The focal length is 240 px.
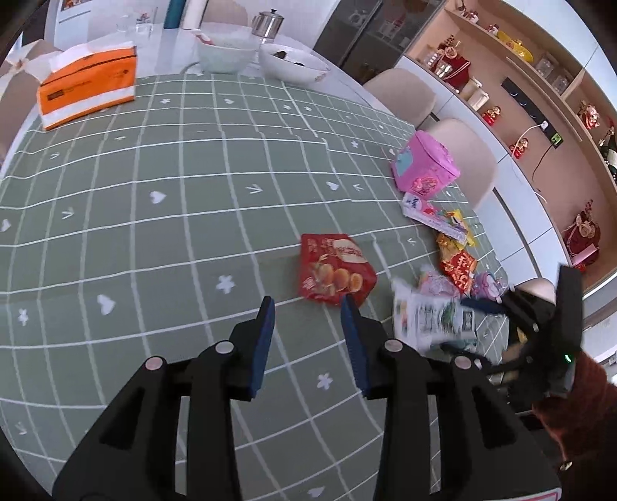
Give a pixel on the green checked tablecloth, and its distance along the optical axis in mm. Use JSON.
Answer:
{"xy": [173, 215], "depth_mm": 183}

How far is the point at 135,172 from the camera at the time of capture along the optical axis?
183 millimetres

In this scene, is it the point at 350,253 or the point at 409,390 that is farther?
the point at 350,253

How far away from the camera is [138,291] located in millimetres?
142

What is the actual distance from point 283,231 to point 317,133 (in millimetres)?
201

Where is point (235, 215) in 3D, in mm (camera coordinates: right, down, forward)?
(-65, -27, 210)

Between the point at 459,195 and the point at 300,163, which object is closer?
the point at 300,163

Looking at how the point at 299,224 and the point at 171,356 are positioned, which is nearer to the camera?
the point at 171,356

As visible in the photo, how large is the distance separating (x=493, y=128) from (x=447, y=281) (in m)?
1.354

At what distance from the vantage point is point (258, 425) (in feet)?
0.432

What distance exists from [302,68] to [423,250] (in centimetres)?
38.1

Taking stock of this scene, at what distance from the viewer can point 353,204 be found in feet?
0.941

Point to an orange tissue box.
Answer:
(87, 87)

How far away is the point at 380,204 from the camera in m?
0.314

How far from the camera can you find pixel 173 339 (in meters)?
0.139

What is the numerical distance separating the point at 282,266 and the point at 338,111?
1.227 feet

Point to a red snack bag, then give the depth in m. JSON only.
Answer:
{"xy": [334, 269], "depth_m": 0.200}

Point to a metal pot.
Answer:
(266, 21)

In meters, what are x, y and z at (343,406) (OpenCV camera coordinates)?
(0.031, 0.134, 0.162)

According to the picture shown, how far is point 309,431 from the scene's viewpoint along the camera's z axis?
141 millimetres

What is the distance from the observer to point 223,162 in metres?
0.234
